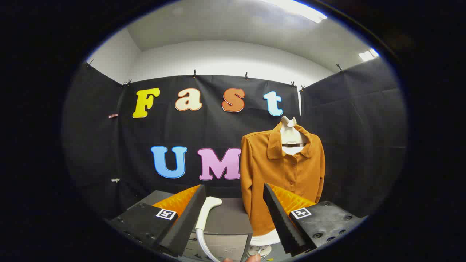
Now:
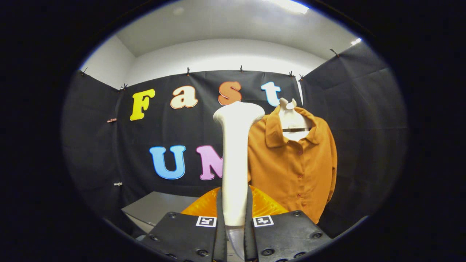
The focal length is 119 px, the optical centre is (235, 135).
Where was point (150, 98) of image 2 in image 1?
[155, 97]
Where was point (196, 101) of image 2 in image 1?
[200, 105]
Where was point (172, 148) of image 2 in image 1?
[173, 149]
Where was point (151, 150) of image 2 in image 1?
[153, 149]
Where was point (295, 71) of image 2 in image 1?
[297, 82]
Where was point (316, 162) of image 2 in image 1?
[306, 172]
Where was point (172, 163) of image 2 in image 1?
[173, 163]
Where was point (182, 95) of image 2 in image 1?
[187, 98]
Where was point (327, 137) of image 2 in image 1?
[319, 151]
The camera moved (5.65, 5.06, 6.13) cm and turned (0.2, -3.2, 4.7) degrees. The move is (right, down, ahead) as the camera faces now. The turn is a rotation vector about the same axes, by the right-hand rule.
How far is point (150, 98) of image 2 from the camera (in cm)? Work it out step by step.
In image 1: (155, 97)
Lens distortion: too large to triangulate
Depth: about 82.6 cm
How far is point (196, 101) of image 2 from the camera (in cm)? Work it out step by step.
In image 1: (200, 105)
Lens distortion: too large to triangulate
Depth: about 90.0 cm
